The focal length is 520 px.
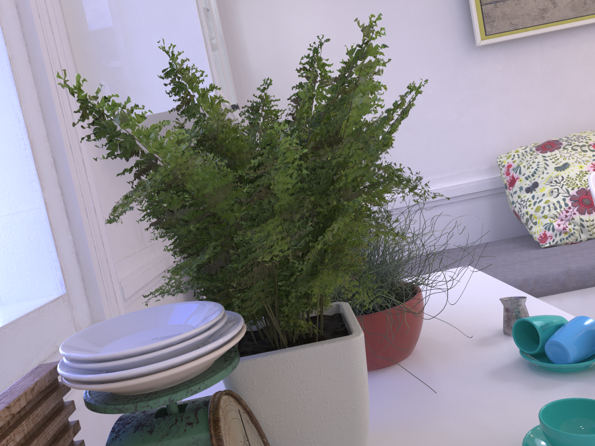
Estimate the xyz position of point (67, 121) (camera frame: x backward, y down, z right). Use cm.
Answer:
(-136, -27, -61)

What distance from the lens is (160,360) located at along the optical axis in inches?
16.4

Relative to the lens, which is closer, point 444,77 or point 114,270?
point 114,270

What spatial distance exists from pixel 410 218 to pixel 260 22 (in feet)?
3.86

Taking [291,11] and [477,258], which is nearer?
[477,258]

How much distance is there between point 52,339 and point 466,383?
2.88 ft

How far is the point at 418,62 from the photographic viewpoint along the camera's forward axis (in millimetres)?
2462

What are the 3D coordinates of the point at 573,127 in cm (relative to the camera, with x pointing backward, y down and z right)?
(-251, -47, 134)

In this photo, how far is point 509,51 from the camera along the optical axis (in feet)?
8.10

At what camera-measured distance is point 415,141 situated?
2.49 metres

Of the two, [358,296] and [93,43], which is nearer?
[358,296]

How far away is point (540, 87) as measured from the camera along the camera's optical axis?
249 centimetres

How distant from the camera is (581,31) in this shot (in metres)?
2.47

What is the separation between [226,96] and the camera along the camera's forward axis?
5.91ft

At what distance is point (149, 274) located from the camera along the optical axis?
1746mm

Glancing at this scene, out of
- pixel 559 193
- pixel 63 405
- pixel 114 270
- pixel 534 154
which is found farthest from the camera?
pixel 534 154

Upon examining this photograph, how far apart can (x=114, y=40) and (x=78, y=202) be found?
51 cm

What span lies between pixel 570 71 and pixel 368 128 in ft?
8.05

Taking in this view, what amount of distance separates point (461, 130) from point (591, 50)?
0.73 metres

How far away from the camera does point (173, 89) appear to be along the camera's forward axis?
1.83 ft

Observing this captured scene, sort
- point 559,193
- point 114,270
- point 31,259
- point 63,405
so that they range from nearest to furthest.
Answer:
point 63,405 → point 31,259 → point 114,270 → point 559,193

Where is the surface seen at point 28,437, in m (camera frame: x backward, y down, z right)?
(-0.40, 0.17, -0.21)

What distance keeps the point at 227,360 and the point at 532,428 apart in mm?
370
